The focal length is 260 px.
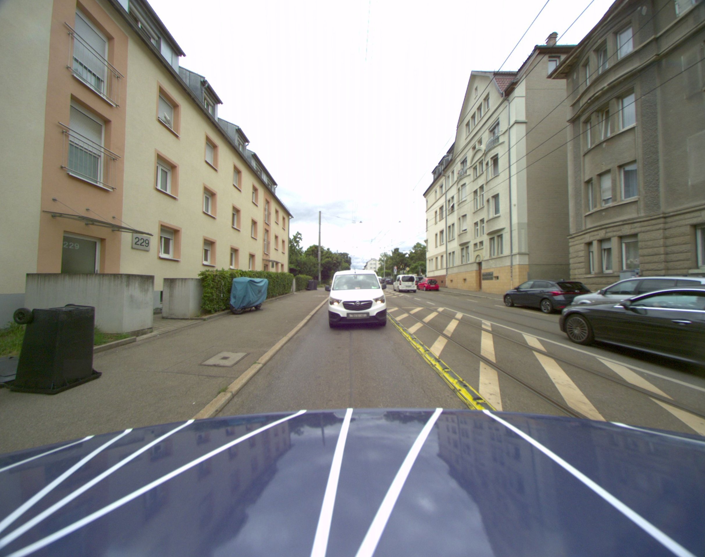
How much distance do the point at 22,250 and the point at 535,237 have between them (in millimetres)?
24578

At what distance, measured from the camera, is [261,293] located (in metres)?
10.6

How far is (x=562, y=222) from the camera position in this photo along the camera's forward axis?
1918cm

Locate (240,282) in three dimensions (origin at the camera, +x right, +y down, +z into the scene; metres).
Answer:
(-4.12, 0.17, 9.73)

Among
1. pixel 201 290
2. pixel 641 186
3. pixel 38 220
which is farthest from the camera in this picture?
pixel 641 186

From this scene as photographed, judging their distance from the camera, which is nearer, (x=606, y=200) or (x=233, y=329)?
(x=233, y=329)

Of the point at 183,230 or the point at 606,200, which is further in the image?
the point at 606,200

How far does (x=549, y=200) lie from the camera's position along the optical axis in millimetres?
19217

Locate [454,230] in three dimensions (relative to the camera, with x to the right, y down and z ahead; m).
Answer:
(12.19, -5.77, 31.70)

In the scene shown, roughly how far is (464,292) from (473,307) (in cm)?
1253

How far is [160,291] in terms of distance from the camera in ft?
26.2

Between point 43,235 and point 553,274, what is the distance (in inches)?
993

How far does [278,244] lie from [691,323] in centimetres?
2601

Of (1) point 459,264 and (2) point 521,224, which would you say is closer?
(2) point 521,224

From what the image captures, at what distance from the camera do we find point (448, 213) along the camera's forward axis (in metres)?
33.2

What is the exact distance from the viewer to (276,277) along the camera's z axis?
16119mm

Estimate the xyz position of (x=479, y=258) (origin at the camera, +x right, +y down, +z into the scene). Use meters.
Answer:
(11.90, -1.86, 24.93)

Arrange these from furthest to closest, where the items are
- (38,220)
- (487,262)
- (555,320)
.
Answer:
1. (487,262)
2. (555,320)
3. (38,220)

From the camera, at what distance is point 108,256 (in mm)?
7939

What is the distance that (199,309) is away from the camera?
333 inches

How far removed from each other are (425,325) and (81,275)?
1076 cm

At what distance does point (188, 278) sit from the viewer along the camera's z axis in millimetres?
11874

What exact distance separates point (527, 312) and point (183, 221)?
1626 centimetres
